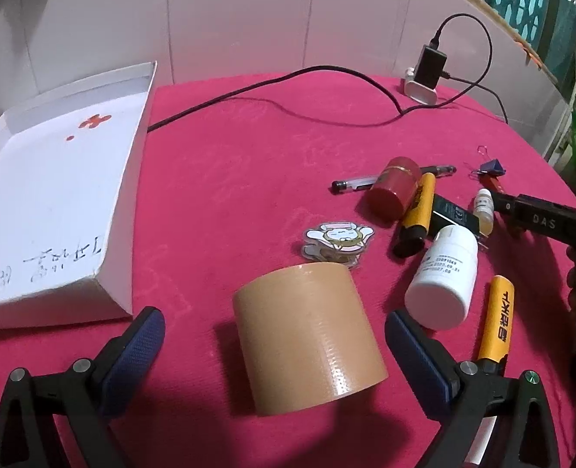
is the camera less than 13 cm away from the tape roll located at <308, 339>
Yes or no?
Yes.
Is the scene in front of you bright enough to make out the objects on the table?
Yes, the scene is well lit and the objects on the table are easy to see.
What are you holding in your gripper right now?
Nothing; it looks empty.
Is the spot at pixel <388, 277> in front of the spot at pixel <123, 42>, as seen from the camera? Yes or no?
Yes.
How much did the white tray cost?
Can't tell from the photo.
